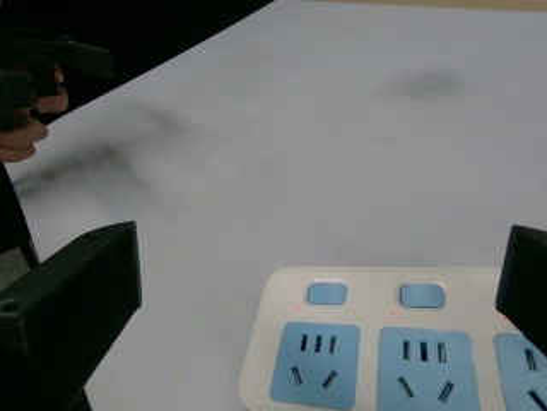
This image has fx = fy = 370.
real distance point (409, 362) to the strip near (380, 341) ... 1.3 cm
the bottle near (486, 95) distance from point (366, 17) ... not visible
